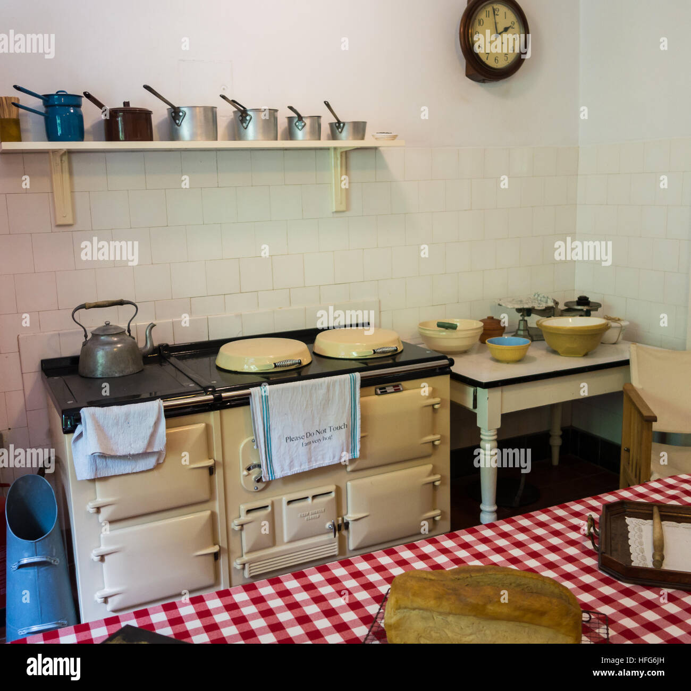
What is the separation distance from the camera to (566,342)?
3318 millimetres

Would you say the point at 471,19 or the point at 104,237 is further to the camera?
the point at 471,19

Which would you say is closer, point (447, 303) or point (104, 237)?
point (104, 237)

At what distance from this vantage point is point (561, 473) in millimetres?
4004

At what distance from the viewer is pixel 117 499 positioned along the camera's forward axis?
7.88 feet

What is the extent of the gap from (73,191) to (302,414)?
1.24 m

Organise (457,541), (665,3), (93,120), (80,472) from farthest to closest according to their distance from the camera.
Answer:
(665,3)
(93,120)
(80,472)
(457,541)

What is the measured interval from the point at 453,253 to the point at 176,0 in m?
1.70

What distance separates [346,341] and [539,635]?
1.98 meters

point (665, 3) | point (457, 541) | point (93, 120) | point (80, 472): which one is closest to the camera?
point (457, 541)

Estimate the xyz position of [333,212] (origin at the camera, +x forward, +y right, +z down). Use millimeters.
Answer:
(3361, -55, -608)

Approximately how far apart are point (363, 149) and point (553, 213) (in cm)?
120

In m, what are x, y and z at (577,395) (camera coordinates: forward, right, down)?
(3.27, 1.03, 0.22)

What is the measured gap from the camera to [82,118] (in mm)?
2668

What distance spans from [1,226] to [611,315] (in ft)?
9.67

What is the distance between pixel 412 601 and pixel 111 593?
166 centimetres

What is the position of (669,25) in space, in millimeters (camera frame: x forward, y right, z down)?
(3398, 1496, -1478)

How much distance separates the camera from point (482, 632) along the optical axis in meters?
1.06

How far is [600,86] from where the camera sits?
382 cm

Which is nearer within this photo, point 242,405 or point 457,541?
point 457,541

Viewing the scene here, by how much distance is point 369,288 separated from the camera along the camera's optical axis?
138 inches

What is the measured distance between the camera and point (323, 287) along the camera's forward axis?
3.40 metres

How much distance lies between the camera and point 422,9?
11.2 feet
